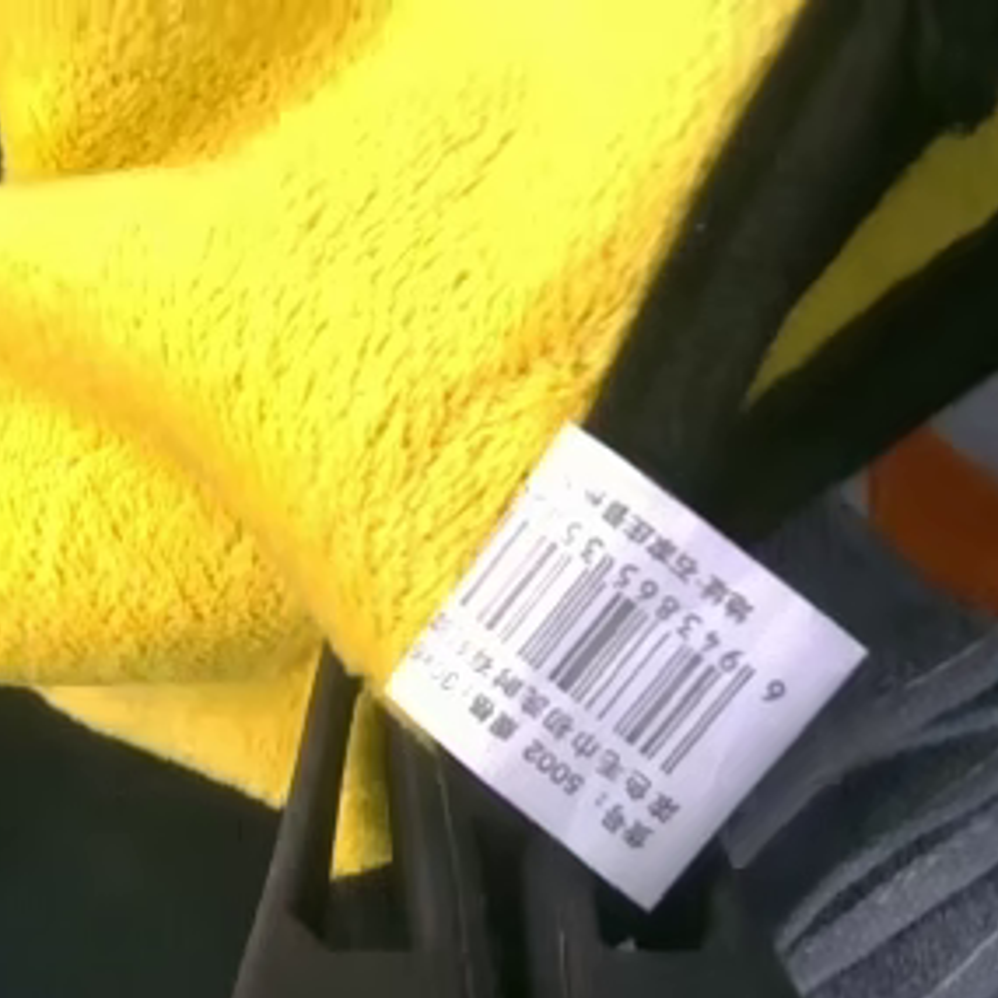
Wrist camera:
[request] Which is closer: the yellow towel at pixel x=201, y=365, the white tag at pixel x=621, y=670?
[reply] the white tag
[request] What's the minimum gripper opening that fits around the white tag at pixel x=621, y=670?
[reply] 2.4 cm
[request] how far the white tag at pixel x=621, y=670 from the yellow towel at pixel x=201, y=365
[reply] 5.1 cm
